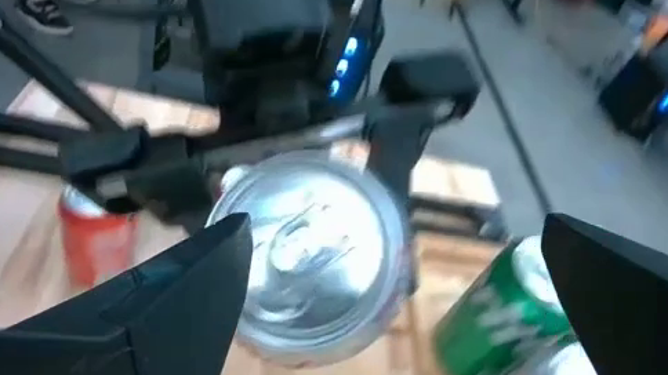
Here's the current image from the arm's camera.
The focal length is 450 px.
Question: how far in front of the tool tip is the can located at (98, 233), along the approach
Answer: 10.1 in.

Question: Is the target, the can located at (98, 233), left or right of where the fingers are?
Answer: Left.

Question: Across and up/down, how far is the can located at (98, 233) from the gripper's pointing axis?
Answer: Left by 9.9 in and down by 5.8 in.

